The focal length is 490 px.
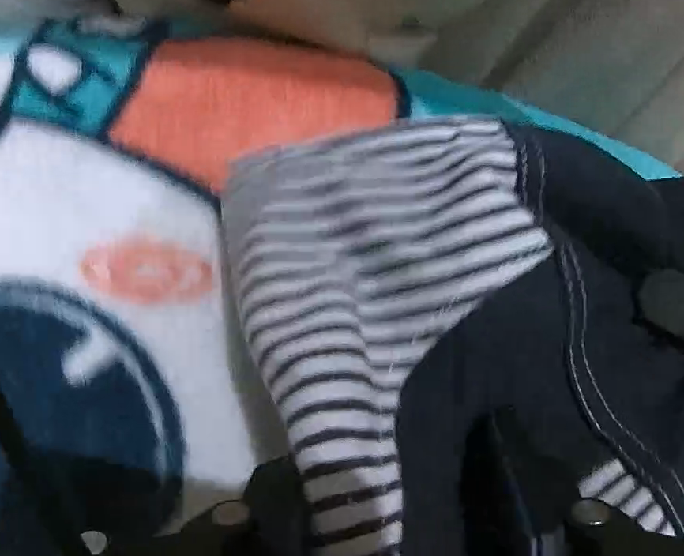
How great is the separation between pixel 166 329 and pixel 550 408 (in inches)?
4.41

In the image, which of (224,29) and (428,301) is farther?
(224,29)

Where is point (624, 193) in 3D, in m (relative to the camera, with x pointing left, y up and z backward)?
(-0.091, 0.028, -0.138)

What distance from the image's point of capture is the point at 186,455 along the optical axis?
124mm

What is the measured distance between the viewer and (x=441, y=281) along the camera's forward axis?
0.404 ft

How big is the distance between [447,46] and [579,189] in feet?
0.619

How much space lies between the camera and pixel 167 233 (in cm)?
15.8

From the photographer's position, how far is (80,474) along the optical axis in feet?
0.364

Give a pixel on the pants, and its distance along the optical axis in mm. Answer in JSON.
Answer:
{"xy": [384, 267], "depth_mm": 125}

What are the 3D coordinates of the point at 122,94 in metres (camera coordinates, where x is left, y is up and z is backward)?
(0.096, 0.078, -0.183)

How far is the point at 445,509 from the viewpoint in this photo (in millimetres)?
100

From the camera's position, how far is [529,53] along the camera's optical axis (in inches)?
11.64

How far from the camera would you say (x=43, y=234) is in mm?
144

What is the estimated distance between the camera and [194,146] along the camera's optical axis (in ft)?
0.586

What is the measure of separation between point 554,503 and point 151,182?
16.0 cm

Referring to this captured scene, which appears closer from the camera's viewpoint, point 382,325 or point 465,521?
point 465,521

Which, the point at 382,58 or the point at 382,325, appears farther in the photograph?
the point at 382,58

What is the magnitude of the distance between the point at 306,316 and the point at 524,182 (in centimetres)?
7.4

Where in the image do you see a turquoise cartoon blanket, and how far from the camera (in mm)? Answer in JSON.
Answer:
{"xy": [20, 204], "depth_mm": 146}
